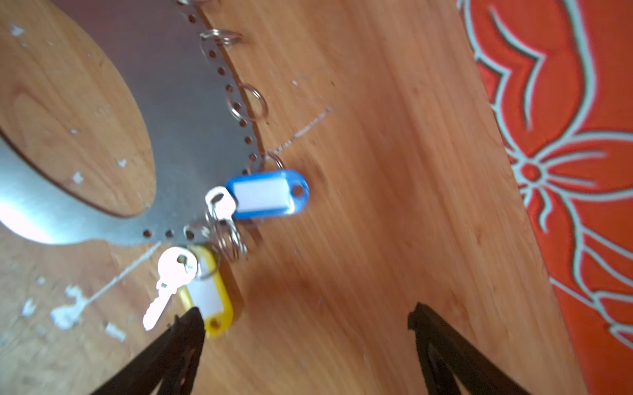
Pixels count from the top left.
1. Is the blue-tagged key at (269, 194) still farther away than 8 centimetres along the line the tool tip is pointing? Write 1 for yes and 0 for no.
0
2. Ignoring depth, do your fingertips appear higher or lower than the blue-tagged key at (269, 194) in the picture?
Lower.
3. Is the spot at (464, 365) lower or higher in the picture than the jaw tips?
Lower.
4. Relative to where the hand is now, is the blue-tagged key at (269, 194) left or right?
Left.
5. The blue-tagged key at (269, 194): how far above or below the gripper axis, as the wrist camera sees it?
Up: 3.1 centimetres.
